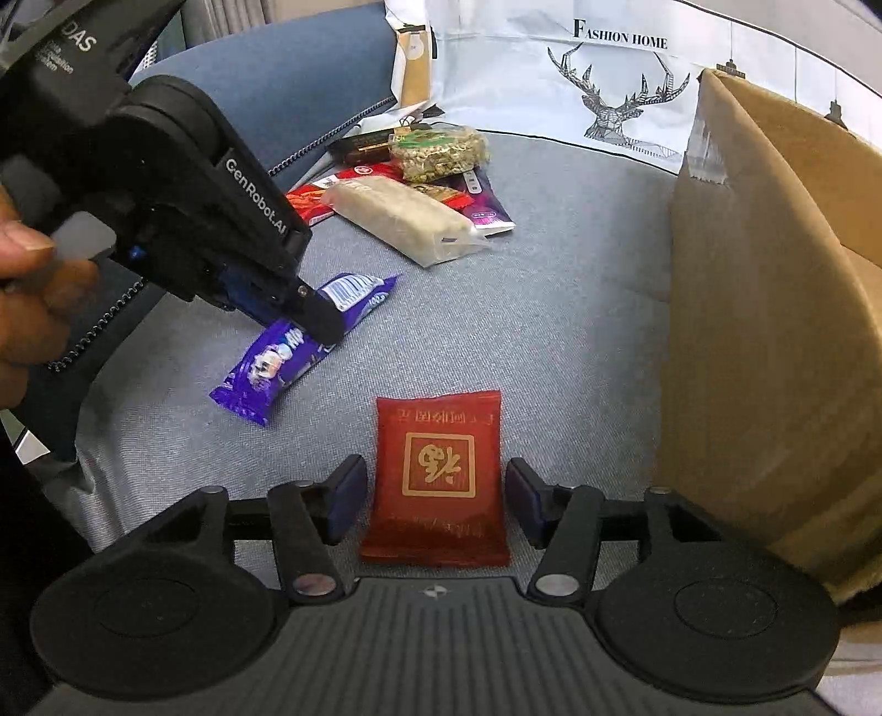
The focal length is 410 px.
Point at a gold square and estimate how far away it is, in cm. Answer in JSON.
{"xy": [436, 471], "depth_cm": 13.9}
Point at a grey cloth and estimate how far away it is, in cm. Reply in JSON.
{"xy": [555, 319], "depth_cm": 22.5}
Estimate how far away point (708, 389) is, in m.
0.126
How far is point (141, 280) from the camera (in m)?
0.220
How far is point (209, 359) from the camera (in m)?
0.216
